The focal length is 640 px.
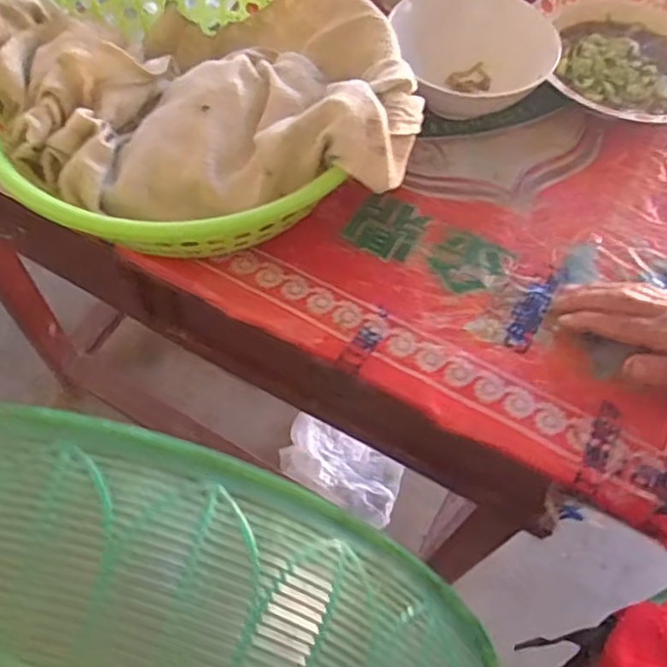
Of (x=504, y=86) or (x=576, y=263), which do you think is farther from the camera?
(x=504, y=86)

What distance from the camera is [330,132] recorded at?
1.405 feet

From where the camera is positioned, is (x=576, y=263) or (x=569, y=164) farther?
(x=569, y=164)

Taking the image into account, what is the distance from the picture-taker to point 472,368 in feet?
1.606

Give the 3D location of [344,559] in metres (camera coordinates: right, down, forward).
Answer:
(0.005, 0.121, 0.345)

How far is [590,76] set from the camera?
2.088ft

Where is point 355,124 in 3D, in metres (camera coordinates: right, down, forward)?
(0.014, -0.138, 0.428)

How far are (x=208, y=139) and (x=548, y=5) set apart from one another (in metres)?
0.414

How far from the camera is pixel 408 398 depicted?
47.7 centimetres

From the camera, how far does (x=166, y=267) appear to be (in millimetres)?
522

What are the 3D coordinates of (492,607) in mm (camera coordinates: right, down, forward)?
(305, 529, 1256)

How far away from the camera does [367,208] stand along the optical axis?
0.558 metres

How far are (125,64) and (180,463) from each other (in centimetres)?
32.1

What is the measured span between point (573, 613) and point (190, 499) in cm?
114.6

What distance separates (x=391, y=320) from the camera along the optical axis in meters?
0.507

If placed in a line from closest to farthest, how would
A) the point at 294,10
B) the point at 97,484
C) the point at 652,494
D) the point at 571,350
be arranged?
the point at 97,484 → the point at 652,494 → the point at 571,350 → the point at 294,10

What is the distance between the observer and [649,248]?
0.558m

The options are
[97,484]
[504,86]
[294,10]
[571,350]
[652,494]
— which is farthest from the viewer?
[504,86]

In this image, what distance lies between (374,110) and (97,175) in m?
0.203

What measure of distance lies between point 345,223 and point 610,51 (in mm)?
339

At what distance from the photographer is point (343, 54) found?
52.9 centimetres

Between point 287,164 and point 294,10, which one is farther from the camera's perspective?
point 294,10

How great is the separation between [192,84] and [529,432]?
0.364 m
